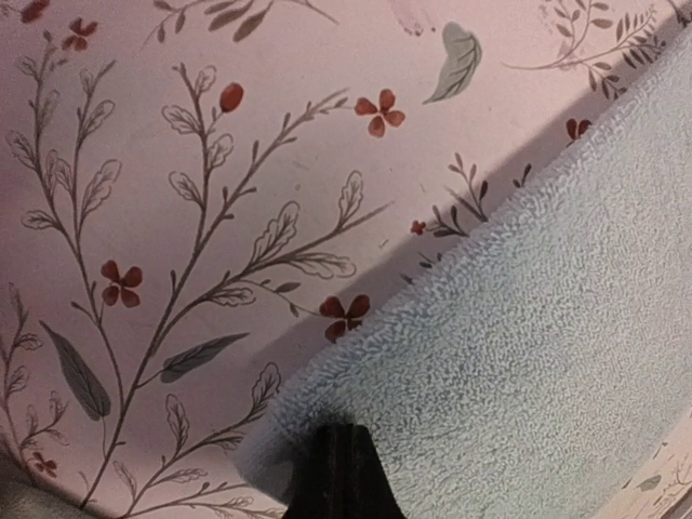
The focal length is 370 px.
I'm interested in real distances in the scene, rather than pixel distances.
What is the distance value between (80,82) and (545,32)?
0.142 meters

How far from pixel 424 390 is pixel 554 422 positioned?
0.183 ft

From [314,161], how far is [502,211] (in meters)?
0.053

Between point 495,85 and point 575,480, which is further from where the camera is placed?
point 575,480

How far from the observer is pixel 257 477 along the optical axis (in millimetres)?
98

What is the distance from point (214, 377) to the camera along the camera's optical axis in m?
0.094

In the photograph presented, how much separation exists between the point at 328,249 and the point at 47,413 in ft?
0.365

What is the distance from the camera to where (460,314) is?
0.096 m

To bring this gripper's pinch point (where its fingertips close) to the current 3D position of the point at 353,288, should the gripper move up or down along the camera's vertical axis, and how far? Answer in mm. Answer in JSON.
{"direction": "up", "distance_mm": 43}

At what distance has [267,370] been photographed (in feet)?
0.314

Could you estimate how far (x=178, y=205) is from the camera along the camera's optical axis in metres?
0.087

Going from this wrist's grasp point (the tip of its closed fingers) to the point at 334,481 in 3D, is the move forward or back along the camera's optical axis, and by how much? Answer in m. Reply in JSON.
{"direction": "back", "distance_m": 0.026}

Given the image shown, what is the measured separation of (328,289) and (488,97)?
0.070m

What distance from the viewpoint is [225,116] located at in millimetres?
86

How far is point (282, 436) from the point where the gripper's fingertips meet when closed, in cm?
1.7

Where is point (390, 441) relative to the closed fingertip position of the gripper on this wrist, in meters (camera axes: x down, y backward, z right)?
(0.004, -0.006, 0.014)

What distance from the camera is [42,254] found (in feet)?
0.273

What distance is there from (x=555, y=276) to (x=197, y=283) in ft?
0.333

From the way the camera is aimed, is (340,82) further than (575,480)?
No

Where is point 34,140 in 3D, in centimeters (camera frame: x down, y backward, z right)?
(-3.4, -7.8, -9.1)

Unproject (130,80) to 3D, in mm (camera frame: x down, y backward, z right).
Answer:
(-47, -81, -57)

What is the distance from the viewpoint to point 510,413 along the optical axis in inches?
4.05

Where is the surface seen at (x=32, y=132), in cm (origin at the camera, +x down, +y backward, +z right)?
(-3.6, -7.8, -9.1)

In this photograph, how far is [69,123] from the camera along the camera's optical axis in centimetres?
8.0
